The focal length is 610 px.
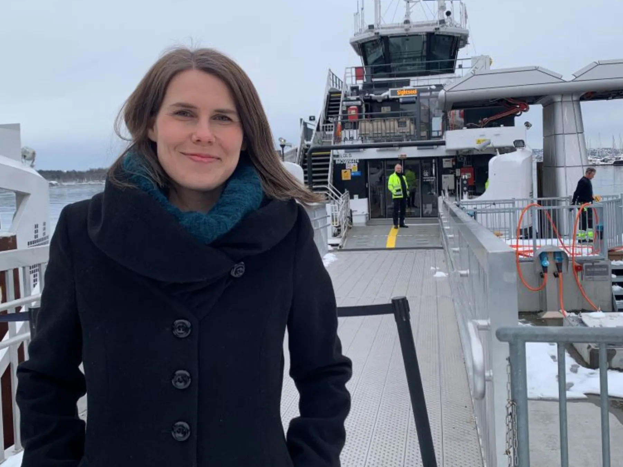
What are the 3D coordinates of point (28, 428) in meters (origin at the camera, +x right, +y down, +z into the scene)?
(-0.71, 0.49, 1.56)

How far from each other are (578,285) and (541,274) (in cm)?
85

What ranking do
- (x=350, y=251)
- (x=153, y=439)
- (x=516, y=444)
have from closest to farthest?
(x=153, y=439)
(x=516, y=444)
(x=350, y=251)

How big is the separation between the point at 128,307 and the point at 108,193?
313mm

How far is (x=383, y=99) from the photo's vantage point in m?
25.9

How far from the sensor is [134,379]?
58.4 inches

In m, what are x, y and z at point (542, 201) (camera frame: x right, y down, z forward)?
(6.58, -0.93, 17.28)

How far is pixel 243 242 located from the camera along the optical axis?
1.55 metres

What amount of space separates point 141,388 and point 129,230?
1.25 ft

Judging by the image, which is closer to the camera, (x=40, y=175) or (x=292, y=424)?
(x=292, y=424)

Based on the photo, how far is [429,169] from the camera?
23.1 m

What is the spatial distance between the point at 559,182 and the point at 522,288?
19.2 ft

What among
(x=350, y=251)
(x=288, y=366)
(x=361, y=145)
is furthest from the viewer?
(x=361, y=145)

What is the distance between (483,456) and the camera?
3638 mm

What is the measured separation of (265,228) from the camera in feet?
5.22

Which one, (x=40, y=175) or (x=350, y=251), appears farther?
(x=350, y=251)

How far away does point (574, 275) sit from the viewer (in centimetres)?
1290

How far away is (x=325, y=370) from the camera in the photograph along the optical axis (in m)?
1.72

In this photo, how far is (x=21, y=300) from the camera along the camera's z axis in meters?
4.26

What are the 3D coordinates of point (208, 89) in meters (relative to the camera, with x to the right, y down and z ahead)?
(-0.28, -0.39, 1.65)

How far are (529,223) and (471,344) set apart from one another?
493 inches

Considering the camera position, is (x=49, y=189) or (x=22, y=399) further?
(x=49, y=189)

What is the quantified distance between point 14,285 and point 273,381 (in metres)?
4.62
